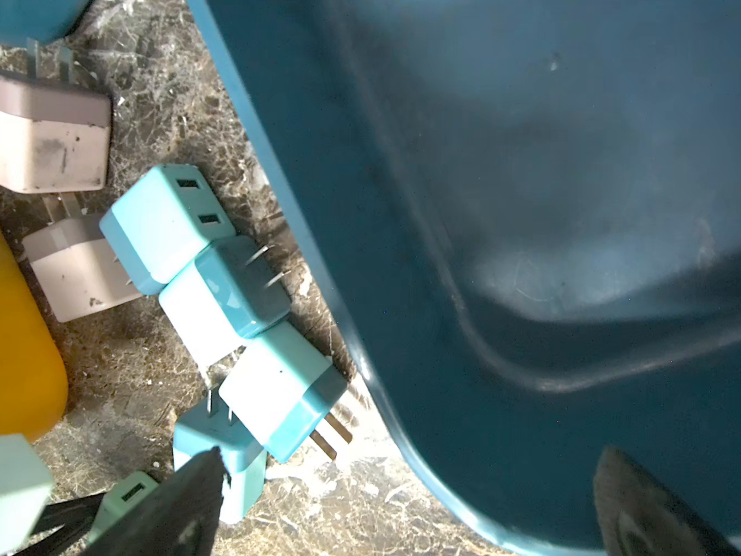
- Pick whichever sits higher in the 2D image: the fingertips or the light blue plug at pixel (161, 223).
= the light blue plug at pixel (161, 223)
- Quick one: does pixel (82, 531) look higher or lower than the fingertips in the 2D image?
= lower
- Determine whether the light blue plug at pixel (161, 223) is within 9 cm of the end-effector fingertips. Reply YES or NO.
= NO
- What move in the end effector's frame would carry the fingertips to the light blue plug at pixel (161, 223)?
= left 10.8 cm; up 2.6 cm; forward 8.7 cm
